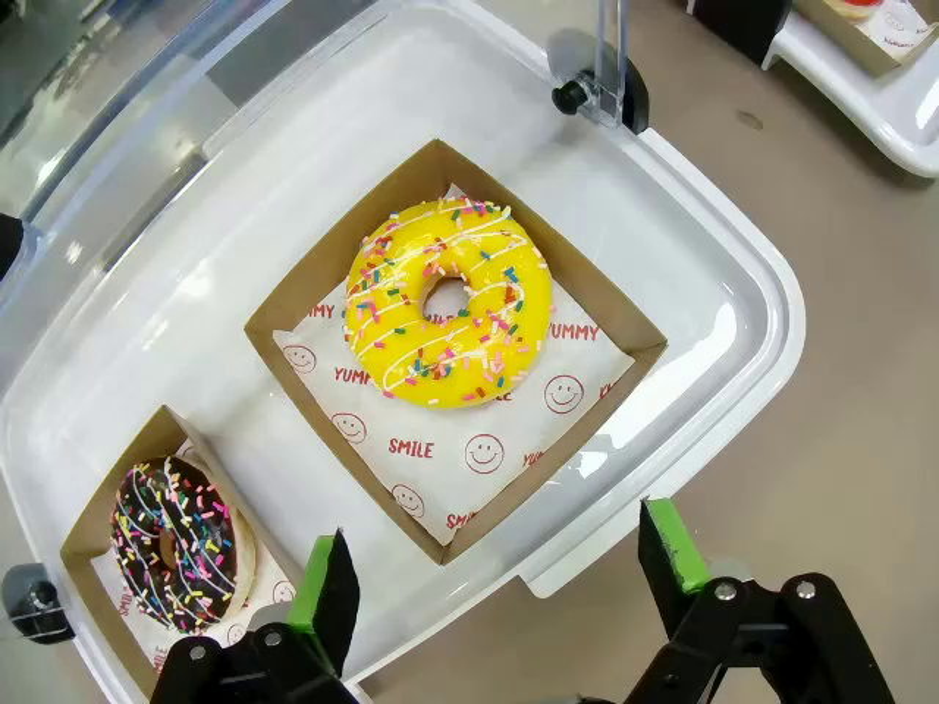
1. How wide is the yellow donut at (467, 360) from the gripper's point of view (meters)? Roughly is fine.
0.09 m
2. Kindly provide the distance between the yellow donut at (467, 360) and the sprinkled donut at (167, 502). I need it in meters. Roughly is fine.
0.16 m
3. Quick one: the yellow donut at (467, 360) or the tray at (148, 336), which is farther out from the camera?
the tray
